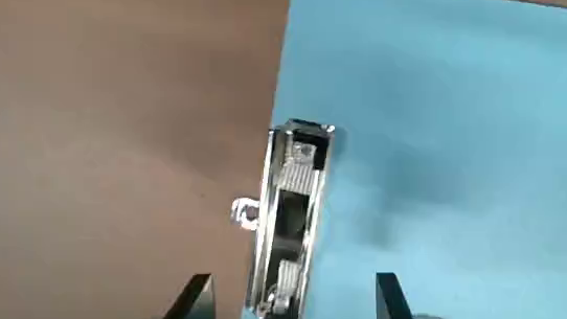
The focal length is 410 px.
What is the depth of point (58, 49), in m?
0.213
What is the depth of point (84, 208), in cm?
22.6
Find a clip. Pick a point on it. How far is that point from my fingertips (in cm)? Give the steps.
Where the fingertips would meet: pixel (297, 284), depth ≈ 15.6 cm
Clip: pixel (288, 223), depth ≈ 17.5 cm
Ahead = object depth - fingertip depth = 17.5 - 15.6 = 1.9 cm
Right of the fingertips ≈ -0.5 cm
Down from the fingertips ≈ -2.0 cm
Total distance = √(ahead² + right² + down²) = √(1.9² + (-0.5)² + (-2.0)²) = 2.8 cm
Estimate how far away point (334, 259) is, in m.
0.192
